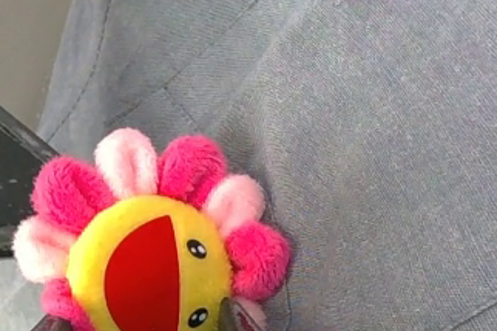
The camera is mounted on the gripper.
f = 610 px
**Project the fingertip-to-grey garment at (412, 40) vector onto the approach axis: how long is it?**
0.030 metres

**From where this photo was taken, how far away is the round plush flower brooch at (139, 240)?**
0.132 metres

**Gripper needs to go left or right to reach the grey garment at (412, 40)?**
right

